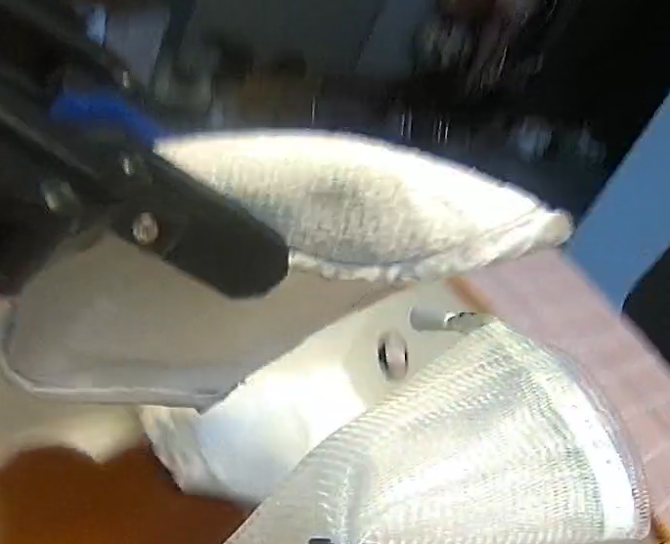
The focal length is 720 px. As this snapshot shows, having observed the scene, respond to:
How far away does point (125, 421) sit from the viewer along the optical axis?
0.359 metres

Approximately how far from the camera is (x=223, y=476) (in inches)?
13.14

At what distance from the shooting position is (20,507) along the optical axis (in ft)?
0.972

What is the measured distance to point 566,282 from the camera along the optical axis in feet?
2.229

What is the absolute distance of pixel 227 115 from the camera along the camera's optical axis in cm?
194.7

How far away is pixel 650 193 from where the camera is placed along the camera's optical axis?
6.306ft

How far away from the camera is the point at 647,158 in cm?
192.1

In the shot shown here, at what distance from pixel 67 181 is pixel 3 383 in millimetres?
281

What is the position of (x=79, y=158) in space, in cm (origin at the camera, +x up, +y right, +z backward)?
(1.8, -3.9, -10.8)

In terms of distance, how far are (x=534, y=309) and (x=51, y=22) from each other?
53.5 centimetres

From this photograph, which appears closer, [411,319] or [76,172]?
[76,172]

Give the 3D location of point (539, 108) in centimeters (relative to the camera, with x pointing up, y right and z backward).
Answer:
(72.5, 86.9, -304.7)

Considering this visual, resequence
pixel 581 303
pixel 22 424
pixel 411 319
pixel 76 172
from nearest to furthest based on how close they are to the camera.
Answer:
1. pixel 76 172
2. pixel 22 424
3. pixel 411 319
4. pixel 581 303

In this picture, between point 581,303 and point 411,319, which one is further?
point 581,303

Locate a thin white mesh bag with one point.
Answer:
(486,453)

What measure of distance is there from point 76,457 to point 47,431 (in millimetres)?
21

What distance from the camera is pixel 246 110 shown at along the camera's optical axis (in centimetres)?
198.2

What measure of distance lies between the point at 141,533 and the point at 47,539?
4.4 centimetres
